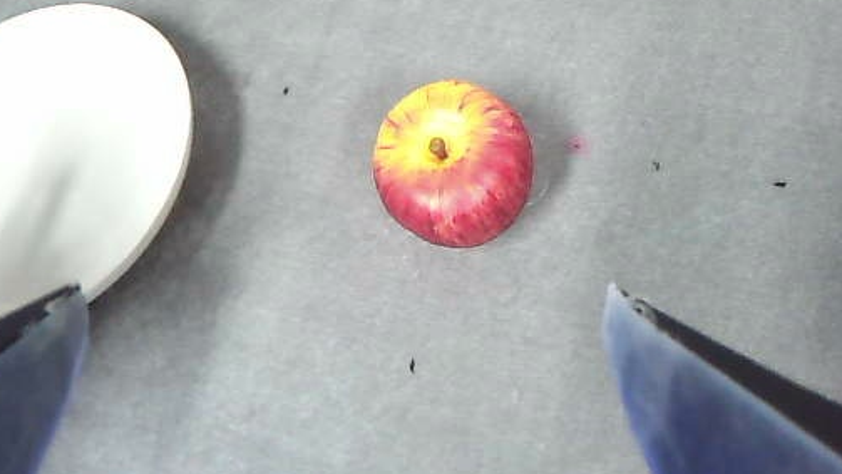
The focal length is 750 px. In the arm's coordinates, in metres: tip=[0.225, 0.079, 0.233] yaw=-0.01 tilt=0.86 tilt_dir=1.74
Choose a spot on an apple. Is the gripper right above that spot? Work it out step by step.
Apple: pixel (452, 158)
Going straight down, the gripper lands at: (458, 449)
Offset right in the image ≈ 0.008 m
Offset up in the image ≈ 0.108 m
Image right, in the arm's axes = (cos(yaw), sin(yaw)) = (cos(-0.01), sin(-0.01)) = (1.000, -0.010)
Image up, in the arm's axes = (-sin(yaw), cos(yaw)) = (0.010, 1.000)
Move = offset right × image right + offset up × image up = 0.008 × (1.000, -0.010) + 0.108 × (0.010, 1.000) = (0.009, 0.108) m
New position = tip + move = (0.225, 0.079) + (0.009, 0.108) = (0.234, 0.187) m
Length of the move = √(0.009² + 0.108²) = 0.108 m
Lined up (within 0.02 m)? 0.108 ≥ 0.02, so no
